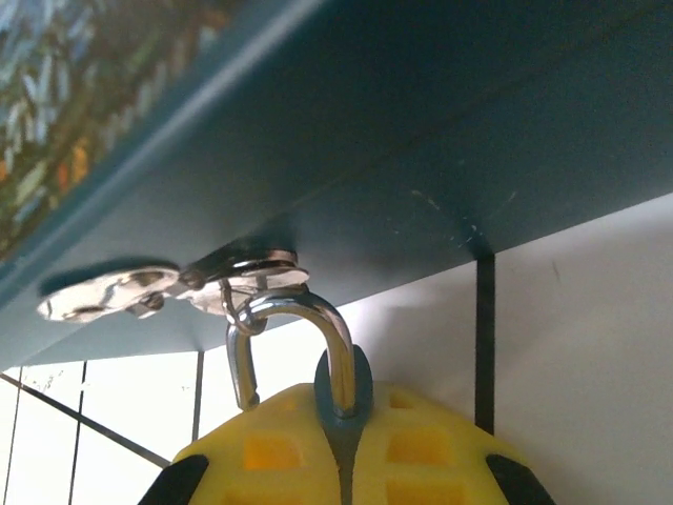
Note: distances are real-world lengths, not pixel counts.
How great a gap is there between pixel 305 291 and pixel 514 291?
0.140ft

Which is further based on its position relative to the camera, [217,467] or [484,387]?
[484,387]

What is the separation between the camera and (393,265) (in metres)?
0.083

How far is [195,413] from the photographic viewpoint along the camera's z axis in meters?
0.144

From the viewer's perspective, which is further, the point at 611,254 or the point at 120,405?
the point at 120,405

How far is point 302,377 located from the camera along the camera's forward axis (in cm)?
11.5

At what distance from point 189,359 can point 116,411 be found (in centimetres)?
6.0

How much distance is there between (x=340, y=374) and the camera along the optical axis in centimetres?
7.4

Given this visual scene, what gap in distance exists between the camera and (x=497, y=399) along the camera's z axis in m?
0.083

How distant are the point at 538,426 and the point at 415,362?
0.028 metres

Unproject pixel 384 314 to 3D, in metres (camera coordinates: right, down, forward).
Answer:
(0.012, 0.014, 0.101)

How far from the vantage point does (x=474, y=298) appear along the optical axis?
0.289 feet

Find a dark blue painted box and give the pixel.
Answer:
(421,137)

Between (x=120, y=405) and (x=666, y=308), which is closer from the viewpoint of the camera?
(x=666, y=308)

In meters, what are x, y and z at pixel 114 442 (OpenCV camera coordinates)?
(-0.096, 0.080, 0.178)

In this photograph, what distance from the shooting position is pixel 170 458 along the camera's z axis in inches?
5.93

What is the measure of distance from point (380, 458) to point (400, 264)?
0.118 ft

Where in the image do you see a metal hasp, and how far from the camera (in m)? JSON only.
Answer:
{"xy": [242, 276], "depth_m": 0.064}

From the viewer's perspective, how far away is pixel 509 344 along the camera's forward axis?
0.082m
